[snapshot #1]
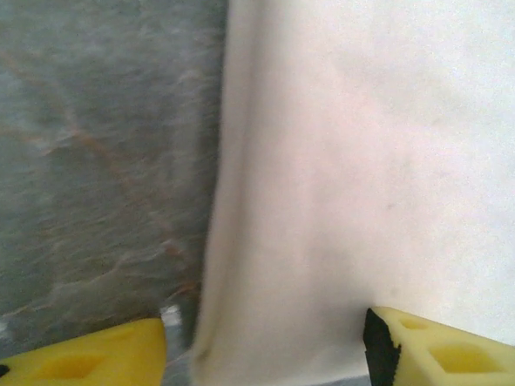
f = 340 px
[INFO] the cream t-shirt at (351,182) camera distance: 0.103 metres.
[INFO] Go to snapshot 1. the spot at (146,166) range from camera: 0.086 metres.
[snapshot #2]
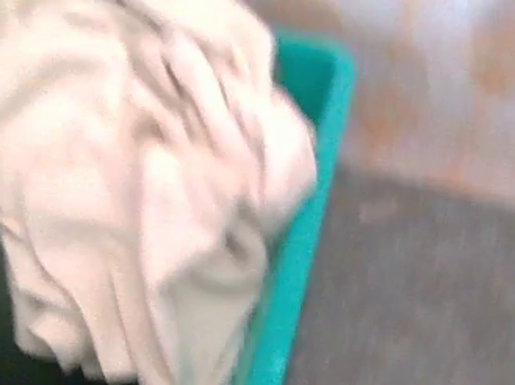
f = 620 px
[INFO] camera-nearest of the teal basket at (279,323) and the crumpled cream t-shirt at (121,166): The teal basket.
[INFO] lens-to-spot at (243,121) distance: 0.287 metres.
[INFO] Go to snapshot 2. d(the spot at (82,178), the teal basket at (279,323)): 0.115 metres.
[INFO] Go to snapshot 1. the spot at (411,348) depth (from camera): 0.069 metres.
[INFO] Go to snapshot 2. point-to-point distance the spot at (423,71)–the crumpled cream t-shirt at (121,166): 0.263 metres.
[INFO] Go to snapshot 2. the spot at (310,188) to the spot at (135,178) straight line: 0.081 metres.
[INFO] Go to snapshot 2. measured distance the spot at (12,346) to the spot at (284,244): 0.129 metres.
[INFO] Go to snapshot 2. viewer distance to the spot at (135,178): 0.276 metres.
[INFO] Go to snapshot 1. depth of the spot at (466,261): 0.126 metres.
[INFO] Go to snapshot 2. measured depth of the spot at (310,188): 0.293 metres.
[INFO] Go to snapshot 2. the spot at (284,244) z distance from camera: 0.276 metres.
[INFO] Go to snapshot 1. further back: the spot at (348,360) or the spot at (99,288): The spot at (348,360).
